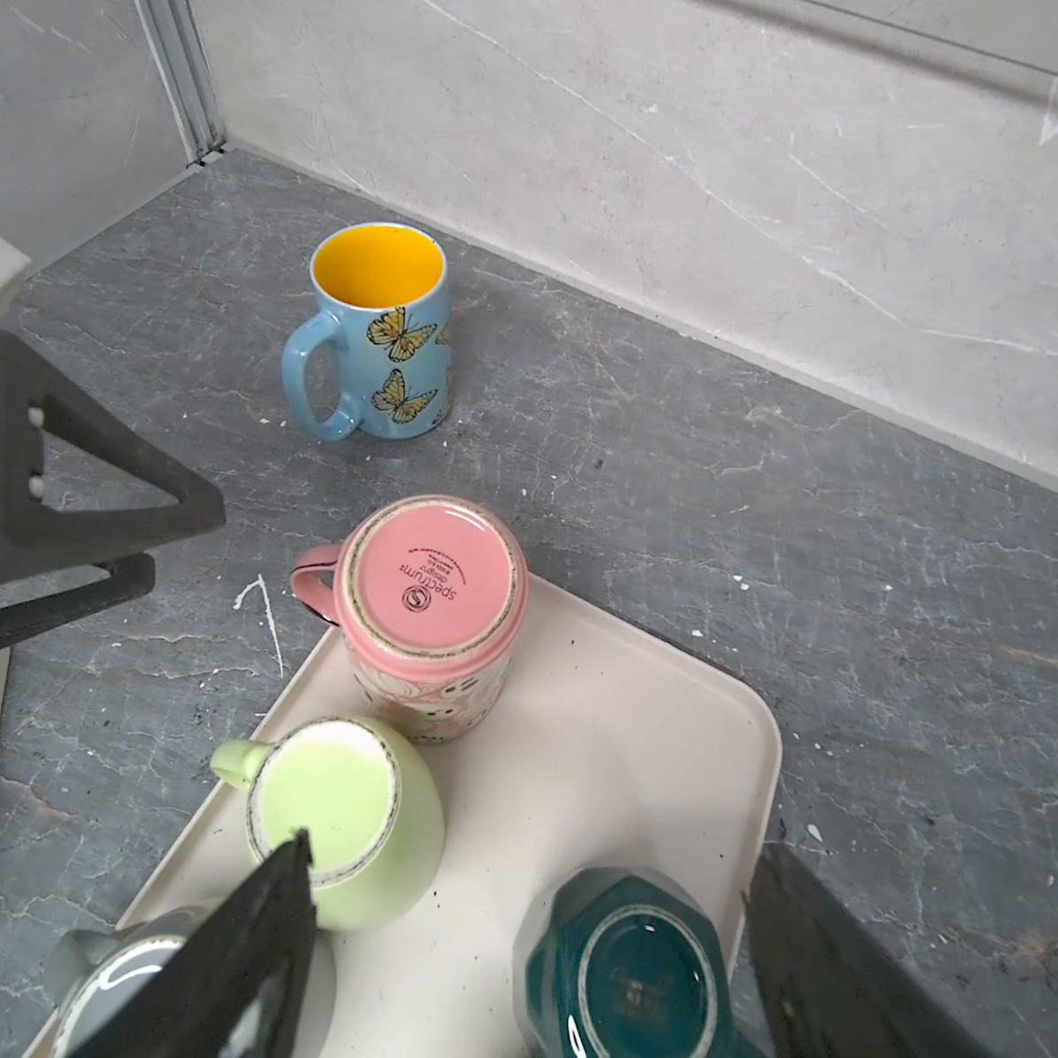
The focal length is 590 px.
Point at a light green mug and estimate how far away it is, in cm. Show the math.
Location: (334, 806)
Endpoints: (303, 727), (387, 923)
Size in pixels = √((387 − 303)² + (923 − 727)²) = 213 px
True size ≈ 8.4 cm
Depth = focal length × true size ÷ size in pixels = 590 × 8.4 ÷ 213 = 23.3 cm
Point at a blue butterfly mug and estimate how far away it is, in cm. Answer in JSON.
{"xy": [380, 331], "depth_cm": 36.2}
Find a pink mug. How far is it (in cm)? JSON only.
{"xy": [431, 595], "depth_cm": 25.8}
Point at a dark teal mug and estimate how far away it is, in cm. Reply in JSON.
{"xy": [627, 971], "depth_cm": 20.0}
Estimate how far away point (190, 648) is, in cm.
35.6
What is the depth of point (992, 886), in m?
0.33
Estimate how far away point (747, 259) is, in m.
0.51
